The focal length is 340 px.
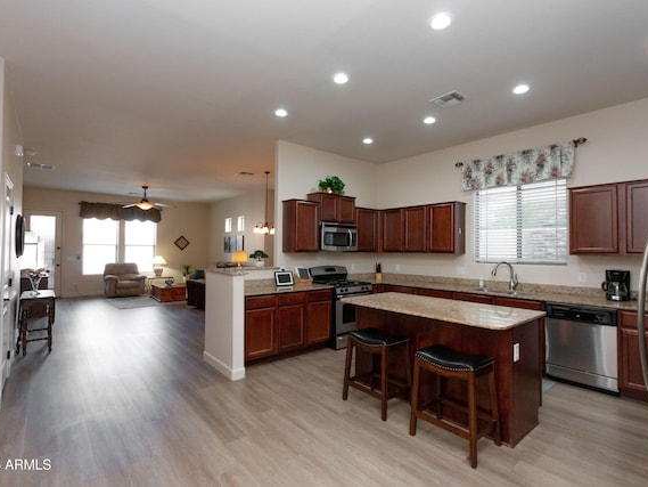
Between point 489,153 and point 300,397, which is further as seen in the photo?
point 489,153

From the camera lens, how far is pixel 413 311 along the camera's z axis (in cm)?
265

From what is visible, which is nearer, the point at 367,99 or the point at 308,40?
the point at 308,40

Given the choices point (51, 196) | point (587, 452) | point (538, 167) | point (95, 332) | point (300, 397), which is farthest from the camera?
point (51, 196)

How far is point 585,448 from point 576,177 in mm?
2927

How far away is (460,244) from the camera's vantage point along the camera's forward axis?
494cm

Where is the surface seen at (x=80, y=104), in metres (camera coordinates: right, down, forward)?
(-2.69, -1.53, 3.88)

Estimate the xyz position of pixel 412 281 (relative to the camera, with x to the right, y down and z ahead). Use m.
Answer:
(1.45, 0.61, 5.53)

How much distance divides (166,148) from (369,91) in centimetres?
367

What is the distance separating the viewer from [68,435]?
8.64ft

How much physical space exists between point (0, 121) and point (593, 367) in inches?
228

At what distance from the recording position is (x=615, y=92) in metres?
3.35

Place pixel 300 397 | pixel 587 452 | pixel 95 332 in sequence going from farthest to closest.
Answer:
pixel 95 332, pixel 300 397, pixel 587 452

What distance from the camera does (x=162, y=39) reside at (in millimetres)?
2630

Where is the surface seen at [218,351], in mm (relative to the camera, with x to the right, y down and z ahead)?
(-1226, 1257, 4034)

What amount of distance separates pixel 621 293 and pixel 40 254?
39.2 feet

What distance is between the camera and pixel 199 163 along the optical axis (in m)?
6.58

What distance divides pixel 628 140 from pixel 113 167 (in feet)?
26.4

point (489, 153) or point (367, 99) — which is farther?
point (489, 153)

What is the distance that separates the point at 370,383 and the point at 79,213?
10017 millimetres

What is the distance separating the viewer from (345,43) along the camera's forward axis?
2643mm

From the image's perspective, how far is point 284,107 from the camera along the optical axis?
3872 millimetres

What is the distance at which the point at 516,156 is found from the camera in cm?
441
